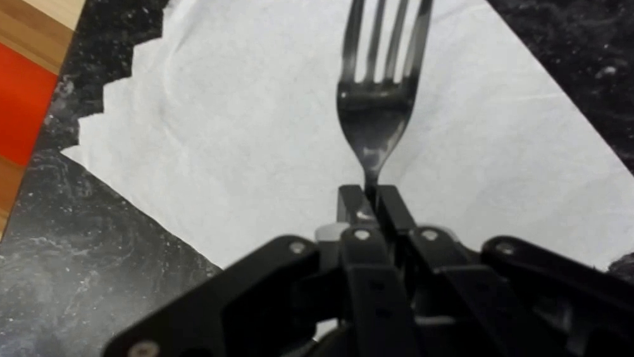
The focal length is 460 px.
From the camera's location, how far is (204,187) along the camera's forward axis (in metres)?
0.247

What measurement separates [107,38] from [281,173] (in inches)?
4.14

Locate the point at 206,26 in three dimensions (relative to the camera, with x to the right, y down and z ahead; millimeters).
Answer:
(-50, -68, 205)

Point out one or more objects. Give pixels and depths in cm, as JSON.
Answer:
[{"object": "paper napkin", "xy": [252, 107], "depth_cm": 22.2}]

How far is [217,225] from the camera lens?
0.846ft

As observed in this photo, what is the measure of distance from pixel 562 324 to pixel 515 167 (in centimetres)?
12.8

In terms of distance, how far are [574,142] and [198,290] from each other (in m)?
0.192

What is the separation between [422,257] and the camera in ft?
0.405

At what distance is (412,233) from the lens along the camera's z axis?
0.136 m

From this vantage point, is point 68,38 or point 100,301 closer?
point 100,301

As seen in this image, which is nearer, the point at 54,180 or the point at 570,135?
the point at 570,135

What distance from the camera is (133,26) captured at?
0.208m

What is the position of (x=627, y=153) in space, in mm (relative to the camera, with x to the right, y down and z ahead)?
(143, -12, 224)

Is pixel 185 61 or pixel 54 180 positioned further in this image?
pixel 54 180

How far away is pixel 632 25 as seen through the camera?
0.196 metres

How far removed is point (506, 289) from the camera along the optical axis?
0.101m

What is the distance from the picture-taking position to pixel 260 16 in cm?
20.1

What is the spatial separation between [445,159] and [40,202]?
22.6cm
